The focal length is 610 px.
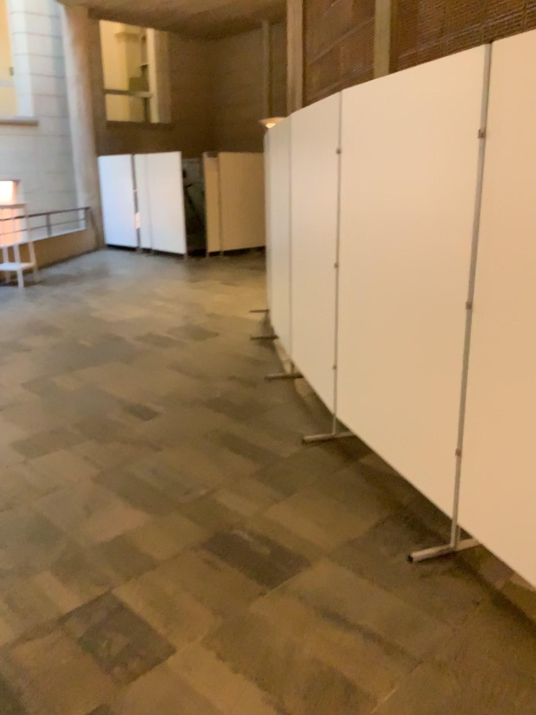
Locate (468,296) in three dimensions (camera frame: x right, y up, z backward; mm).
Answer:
(735, 222, -2258)

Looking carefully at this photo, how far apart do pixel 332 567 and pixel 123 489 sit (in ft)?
3.94

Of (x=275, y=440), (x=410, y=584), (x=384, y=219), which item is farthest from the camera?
(x=275, y=440)

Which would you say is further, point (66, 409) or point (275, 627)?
point (66, 409)

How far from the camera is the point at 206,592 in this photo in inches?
92.3

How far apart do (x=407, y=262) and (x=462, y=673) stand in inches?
62.4

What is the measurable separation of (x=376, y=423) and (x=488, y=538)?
972 millimetres

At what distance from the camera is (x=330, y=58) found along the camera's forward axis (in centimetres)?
422

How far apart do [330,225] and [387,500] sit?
161cm

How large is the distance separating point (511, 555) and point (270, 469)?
4.56 ft

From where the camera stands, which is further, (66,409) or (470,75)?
(66,409)

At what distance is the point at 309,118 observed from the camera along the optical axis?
3.77 m

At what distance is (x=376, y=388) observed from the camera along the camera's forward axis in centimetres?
312

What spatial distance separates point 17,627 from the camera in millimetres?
2188

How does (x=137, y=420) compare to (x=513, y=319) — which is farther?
(x=137, y=420)

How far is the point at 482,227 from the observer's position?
2161 mm

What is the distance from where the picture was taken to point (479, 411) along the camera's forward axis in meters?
2.28

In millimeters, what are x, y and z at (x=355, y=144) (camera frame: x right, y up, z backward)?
(436, 1053, -3029)

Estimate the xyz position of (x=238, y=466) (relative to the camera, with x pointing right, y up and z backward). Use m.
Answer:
(-0.16, -0.59, -3.36)

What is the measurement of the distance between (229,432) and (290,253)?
1.30 metres

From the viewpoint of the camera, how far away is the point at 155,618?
87.3 inches

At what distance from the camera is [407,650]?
2.05m

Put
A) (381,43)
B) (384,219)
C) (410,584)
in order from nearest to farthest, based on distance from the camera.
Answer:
(410,584) < (384,219) < (381,43)
